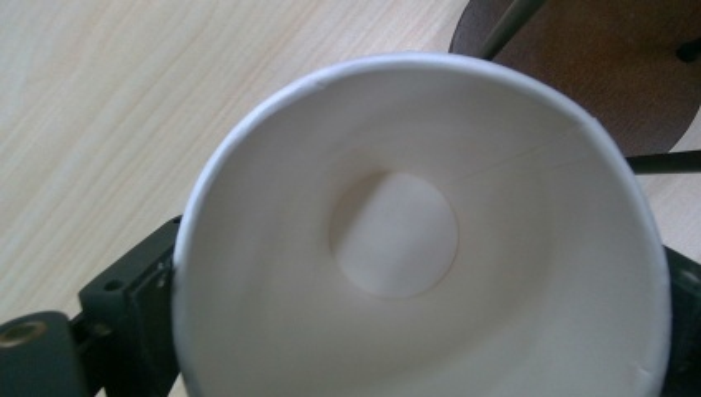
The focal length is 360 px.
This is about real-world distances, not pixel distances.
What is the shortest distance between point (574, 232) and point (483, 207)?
42 millimetres

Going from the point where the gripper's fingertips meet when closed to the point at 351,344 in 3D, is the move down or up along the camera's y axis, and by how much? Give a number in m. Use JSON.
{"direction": "down", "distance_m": 0.037}

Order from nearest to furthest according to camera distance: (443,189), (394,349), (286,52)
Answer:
(394,349)
(443,189)
(286,52)

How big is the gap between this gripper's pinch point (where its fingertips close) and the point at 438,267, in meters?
0.065

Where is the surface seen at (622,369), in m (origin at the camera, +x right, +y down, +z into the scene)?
(0.047, 0.030, 0.062)

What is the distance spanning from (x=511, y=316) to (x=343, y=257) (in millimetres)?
90

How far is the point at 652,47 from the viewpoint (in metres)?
0.153

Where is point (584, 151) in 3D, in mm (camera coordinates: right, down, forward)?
(42, -9, 65)

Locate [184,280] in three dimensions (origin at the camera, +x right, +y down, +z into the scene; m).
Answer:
(-0.031, 0.015, 0.066)

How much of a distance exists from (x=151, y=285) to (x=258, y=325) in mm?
33

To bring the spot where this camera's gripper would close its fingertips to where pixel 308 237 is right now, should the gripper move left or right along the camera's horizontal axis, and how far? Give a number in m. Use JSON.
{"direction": "left", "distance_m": 0.025}

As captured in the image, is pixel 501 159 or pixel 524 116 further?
pixel 501 159

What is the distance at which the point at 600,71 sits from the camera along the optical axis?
0.154 meters

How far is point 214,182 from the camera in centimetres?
6.6

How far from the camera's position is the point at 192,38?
182 mm

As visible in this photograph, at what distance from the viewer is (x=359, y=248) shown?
16.9 centimetres

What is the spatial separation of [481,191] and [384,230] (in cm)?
6.4

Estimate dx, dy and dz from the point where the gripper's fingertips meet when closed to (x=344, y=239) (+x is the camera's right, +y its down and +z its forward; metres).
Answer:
(-0.012, 0.011, 0.054)

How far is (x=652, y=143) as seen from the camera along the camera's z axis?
0.154m

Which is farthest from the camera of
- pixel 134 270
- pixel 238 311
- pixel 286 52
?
pixel 286 52

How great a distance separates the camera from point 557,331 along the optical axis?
0.076 meters

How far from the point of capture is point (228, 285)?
0.080 metres

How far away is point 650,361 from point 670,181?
146 millimetres

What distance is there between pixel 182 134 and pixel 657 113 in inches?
8.64

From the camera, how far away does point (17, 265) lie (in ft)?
0.623

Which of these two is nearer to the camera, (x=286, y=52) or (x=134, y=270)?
(x=134, y=270)

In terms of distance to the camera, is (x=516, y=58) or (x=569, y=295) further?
(x=516, y=58)
